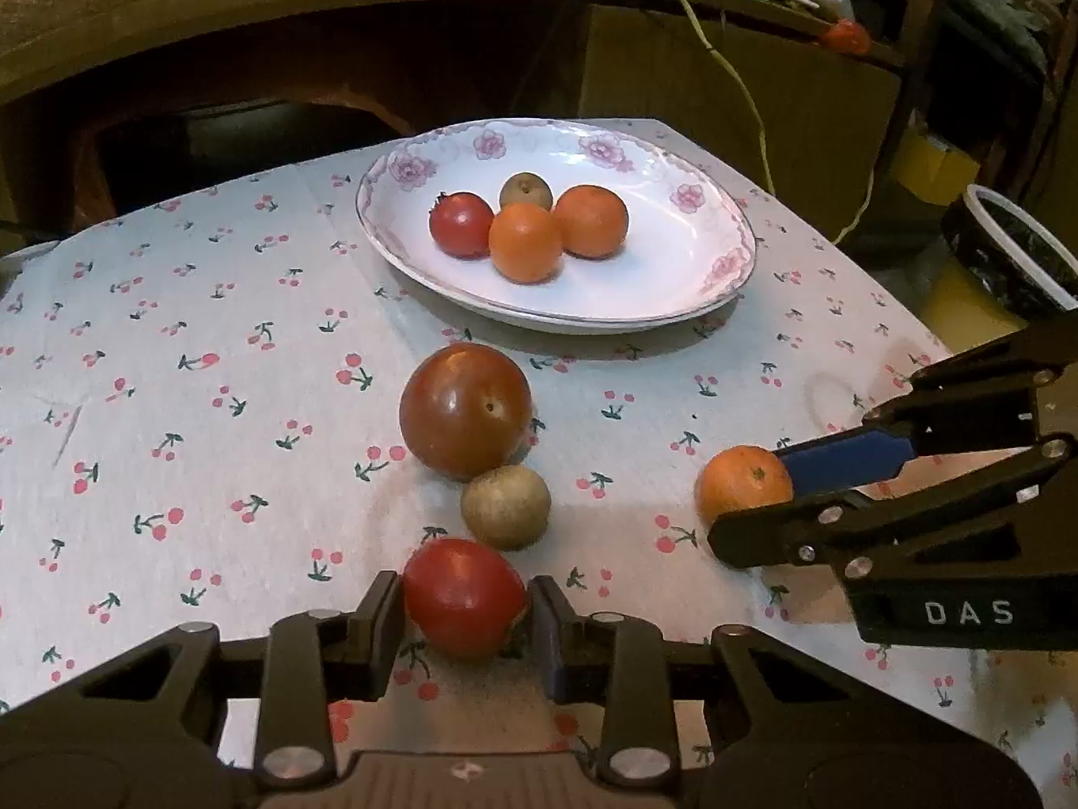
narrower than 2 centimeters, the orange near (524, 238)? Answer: no
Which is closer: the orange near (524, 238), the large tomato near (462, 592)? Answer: Pretty sure it's the large tomato.
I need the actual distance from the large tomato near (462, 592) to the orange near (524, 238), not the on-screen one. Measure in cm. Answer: It comes to 15.3 centimeters.
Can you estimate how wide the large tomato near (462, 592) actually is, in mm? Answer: About 31 millimeters.
